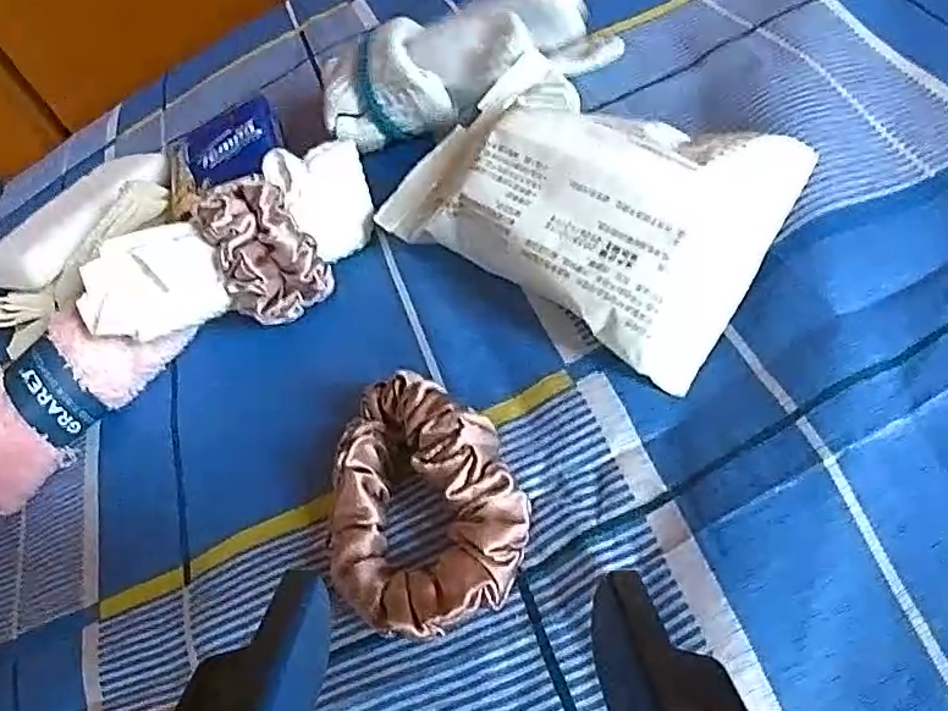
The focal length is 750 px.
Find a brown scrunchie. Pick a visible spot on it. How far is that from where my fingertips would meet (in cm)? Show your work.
Where the fingertips would meet: pixel (465, 595), depth: about 12.9 cm
Brown scrunchie: pixel (411, 420), depth: about 19.2 cm
Forward = object depth - fingertip depth = 19.2 - 12.9 = 6.3 cm
Right of the fingertips: about -1.3 cm
Down from the fingertips: about -2.8 cm
Straight-line distance = sqrt(forward^2 + right^2 + down^2) = sqrt(6.3^2 + (-1.3)^2 + (-2.8)^2) = 7.0 cm
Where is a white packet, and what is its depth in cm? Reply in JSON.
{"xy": [648, 227], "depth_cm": 19.8}
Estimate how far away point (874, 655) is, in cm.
13.6
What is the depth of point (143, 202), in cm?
29.7
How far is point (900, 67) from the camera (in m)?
0.232
